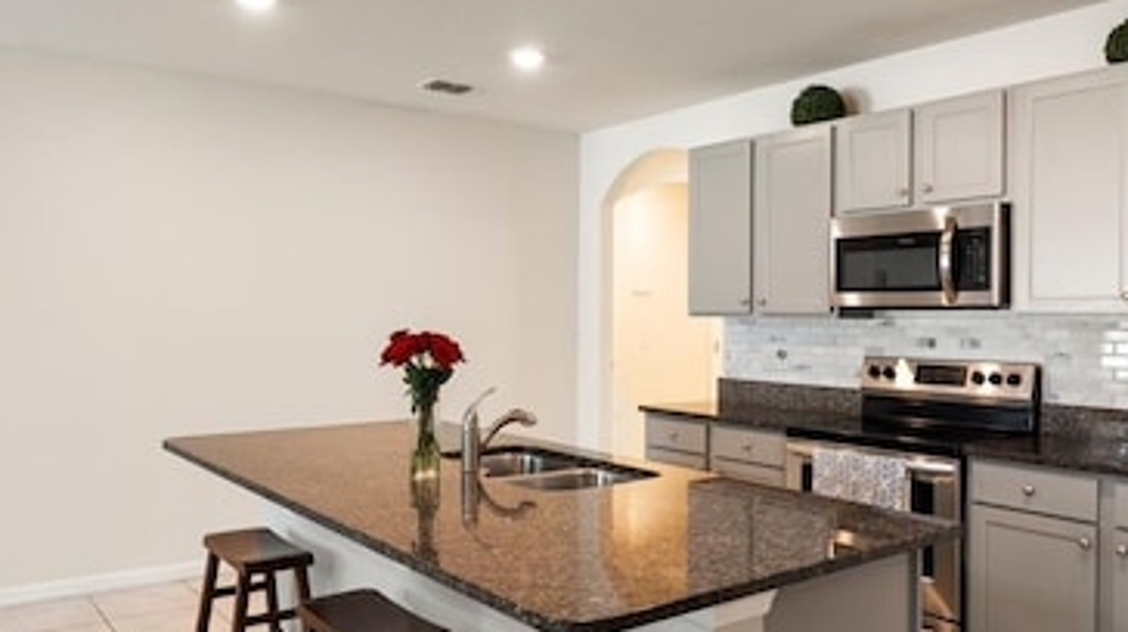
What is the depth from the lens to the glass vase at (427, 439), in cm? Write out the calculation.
Edges: (425, 401), (425, 487)
Physical span across the line of sight ≈ 24.5 cm
Apparent span = 487 - 401 = 86 px
Focal length ≈ 920 px
Distance = focal length · physical span / apparent span = 920 · 24.5 / 86 = 262.1 cm
